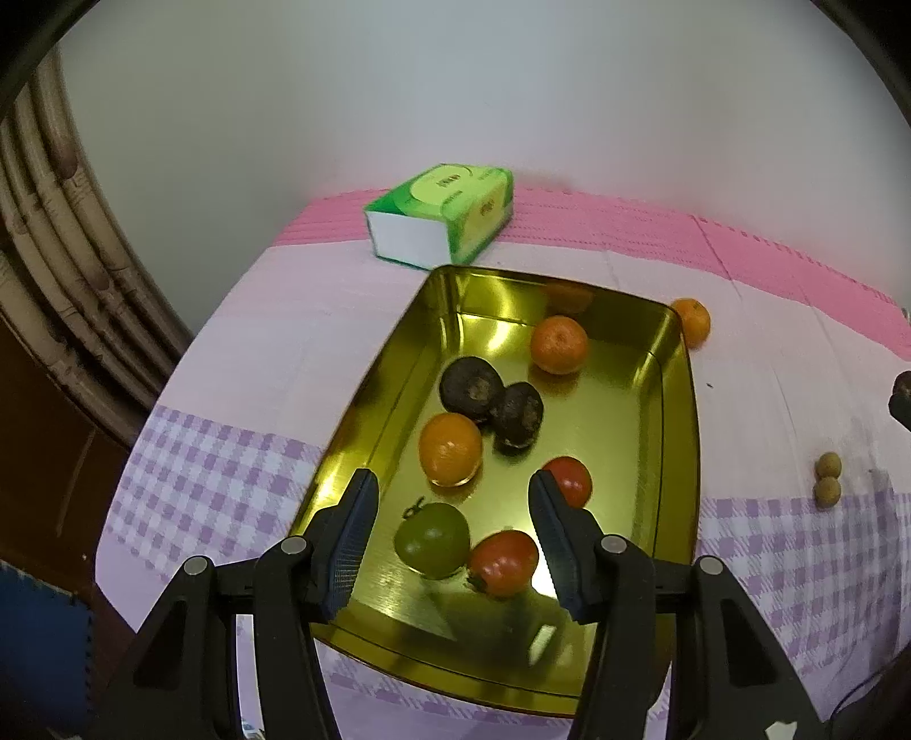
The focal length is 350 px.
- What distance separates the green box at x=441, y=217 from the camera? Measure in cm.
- about 26.3cm
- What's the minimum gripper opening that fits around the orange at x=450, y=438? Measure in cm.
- about 3.3cm
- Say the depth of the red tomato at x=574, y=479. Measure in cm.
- about 16.4cm
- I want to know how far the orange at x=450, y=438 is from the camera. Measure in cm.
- about 17.9cm
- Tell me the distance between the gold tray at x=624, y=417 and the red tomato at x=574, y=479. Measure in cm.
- about 7.3cm
